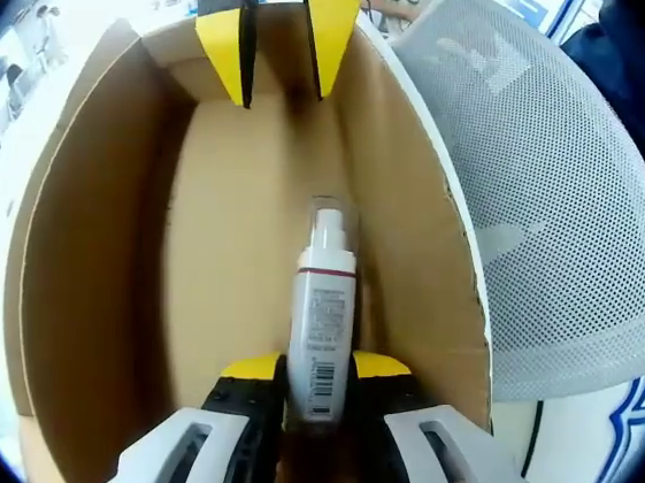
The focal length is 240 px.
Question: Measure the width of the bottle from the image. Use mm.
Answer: 27

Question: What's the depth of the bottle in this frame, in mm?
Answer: 97

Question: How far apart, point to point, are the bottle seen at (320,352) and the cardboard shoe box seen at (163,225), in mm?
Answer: 125

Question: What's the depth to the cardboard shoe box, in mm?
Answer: 137

